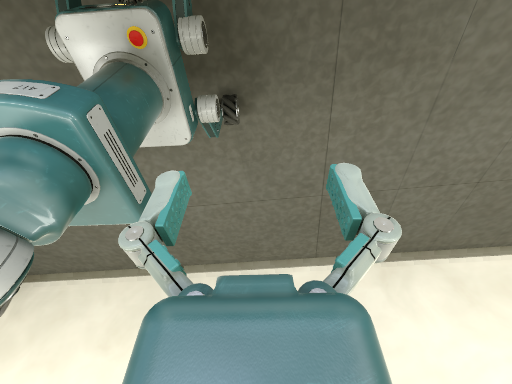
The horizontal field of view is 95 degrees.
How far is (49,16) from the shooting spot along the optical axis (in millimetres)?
924

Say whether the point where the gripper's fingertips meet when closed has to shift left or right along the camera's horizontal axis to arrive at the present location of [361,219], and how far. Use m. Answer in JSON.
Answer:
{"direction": "right", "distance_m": 0.039}

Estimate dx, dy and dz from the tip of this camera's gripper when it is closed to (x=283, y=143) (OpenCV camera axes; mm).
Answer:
(154, -266, 1212)

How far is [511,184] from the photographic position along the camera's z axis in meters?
1.550

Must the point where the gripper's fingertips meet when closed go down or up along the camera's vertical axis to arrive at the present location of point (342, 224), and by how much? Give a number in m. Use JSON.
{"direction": "down", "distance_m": 0.021}

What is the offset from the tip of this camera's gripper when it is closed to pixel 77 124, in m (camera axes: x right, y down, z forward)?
(-0.252, -0.088, 0.213)

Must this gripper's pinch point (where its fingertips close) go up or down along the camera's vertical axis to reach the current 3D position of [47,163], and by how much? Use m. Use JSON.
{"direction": "up", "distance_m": 0.033}

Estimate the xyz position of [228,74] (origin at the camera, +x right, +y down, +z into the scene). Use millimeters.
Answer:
(-125, -534, 1073)

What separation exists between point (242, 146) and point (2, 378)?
2.598 m

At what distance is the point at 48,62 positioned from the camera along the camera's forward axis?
104.0cm

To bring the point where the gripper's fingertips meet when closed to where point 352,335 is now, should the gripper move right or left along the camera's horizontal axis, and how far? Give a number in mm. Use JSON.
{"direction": "right", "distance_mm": 20}

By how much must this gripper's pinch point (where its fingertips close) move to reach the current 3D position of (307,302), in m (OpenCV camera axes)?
(0.012, 0.034, -0.064)

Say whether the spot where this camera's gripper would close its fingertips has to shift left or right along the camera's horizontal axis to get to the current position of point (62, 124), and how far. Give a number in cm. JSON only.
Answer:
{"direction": "left", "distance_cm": 27.2}

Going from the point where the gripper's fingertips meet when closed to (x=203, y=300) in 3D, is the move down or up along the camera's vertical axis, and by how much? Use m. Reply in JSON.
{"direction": "down", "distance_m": 0.034}

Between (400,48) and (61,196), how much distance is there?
126.6 cm

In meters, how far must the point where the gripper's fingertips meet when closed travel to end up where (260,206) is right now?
1.592

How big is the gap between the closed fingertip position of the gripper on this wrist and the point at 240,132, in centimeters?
120.8

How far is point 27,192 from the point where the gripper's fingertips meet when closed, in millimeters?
356

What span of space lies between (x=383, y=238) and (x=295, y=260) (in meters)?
2.250

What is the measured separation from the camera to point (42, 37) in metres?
0.974
